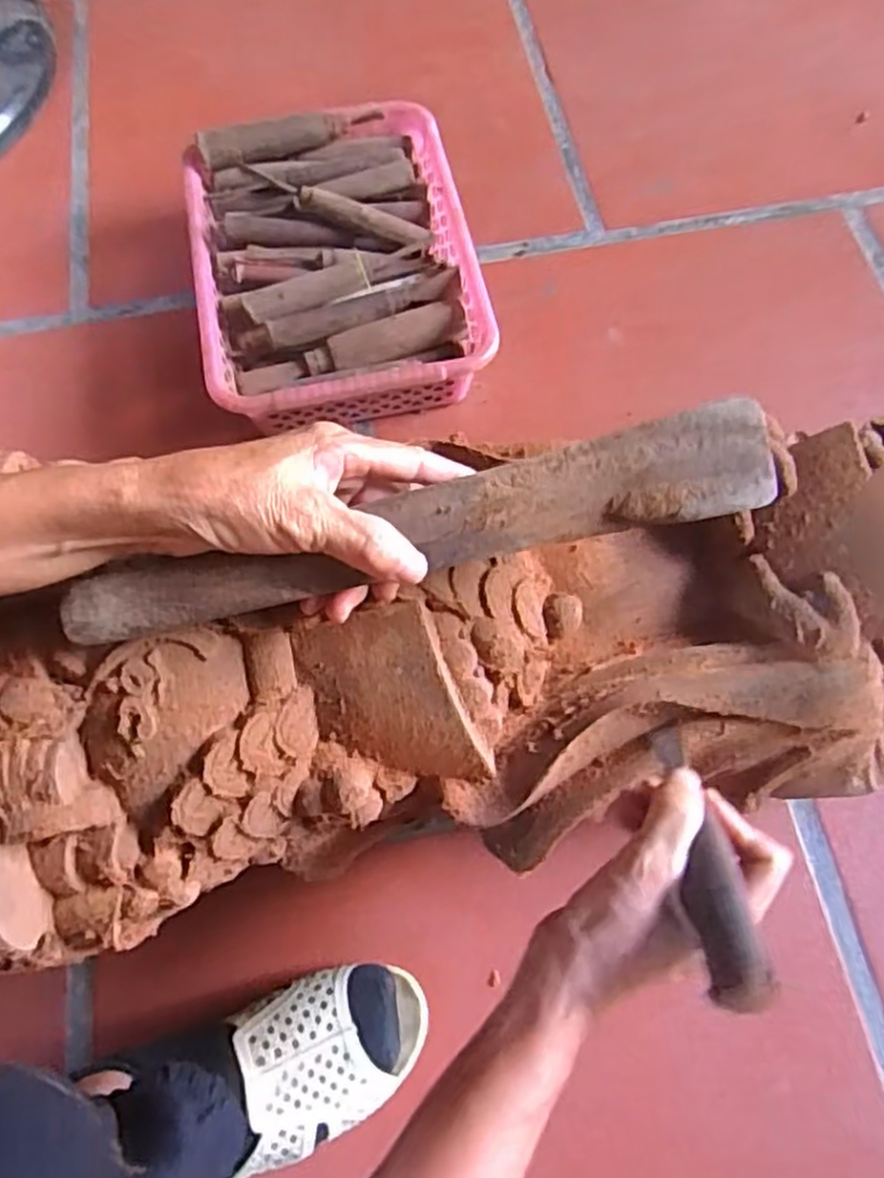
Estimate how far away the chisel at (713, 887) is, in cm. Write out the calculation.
Edge pixels: (662, 727), (750, 1013)
Actual size ≈ 14.1 cm
Apparent size = √((750 − 662)² + (1013 − 727)²) = 299 px
Focal length ≈ 750 px
Depth = focal length × actual size ÷ apparent size = 750 × 14.1 ÷ 299 = 35.4 cm
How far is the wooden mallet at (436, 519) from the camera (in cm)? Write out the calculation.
Edge pixels: (60, 599), (770, 448)
Actual size ≈ 33.6 cm
Apparent size = √((770 − 60)² + (599 − 448)²) = 726 px
Depth = focal length × actual size ÷ apparent size = 750 × 33.6 ÷ 726 = 34.7 cm
